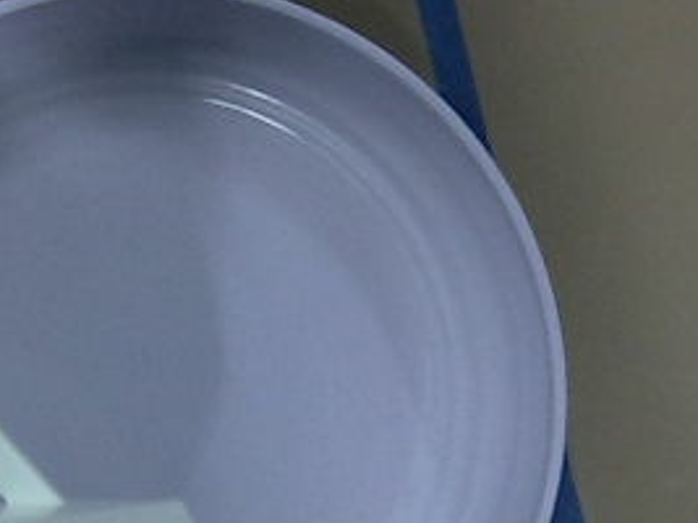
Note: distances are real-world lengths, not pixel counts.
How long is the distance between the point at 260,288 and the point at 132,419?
0.04 meters

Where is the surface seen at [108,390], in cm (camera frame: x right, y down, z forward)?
(-5.7, 3.0, 28.2)

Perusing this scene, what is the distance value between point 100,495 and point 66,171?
0.08m

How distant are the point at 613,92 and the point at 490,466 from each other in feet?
0.32

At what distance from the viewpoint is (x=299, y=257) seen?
0.951 feet

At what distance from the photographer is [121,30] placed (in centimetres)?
27.4

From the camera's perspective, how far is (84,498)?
282 mm

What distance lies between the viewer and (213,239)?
0.28m

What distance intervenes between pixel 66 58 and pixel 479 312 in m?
0.11

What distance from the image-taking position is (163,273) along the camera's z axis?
283 mm

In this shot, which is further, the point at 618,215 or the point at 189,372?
the point at 618,215

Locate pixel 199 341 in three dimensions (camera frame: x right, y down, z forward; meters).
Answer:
(-0.035, 0.019, 0.286)

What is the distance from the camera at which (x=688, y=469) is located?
1.037 feet

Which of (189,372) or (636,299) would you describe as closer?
(189,372)

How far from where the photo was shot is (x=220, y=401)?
288 mm

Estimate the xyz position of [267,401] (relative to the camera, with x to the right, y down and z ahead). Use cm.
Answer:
(-1.9, 3.4, 29.0)

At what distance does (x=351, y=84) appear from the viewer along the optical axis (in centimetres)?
28.6

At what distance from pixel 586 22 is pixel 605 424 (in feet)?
0.32

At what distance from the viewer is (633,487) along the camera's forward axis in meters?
0.31

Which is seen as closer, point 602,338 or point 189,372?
point 189,372

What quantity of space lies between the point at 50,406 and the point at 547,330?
0.384 ft
